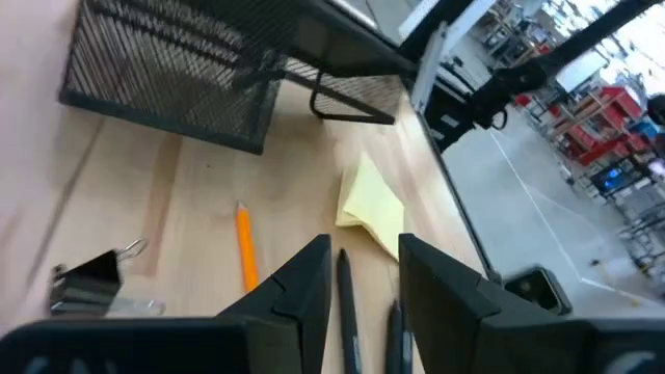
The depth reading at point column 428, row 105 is 65.4 centimeters.
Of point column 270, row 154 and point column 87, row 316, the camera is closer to point column 87, row 316.
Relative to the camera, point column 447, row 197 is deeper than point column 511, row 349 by 36.7 centimeters.
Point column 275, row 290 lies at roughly 6.8 centimeters from the camera.
